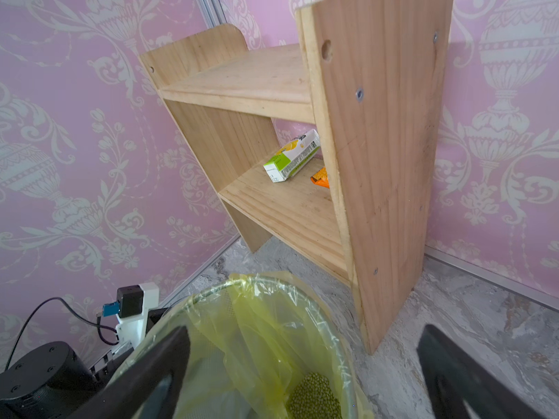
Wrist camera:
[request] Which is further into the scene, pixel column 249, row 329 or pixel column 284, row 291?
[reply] pixel column 249, row 329
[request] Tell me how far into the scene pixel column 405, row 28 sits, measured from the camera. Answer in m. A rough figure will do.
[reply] 0.18
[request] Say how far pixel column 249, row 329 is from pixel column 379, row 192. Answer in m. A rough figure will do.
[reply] 0.23
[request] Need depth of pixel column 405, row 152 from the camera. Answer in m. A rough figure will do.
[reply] 0.25
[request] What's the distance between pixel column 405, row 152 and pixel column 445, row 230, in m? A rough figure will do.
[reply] 0.33
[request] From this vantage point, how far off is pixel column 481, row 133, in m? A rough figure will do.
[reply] 0.33
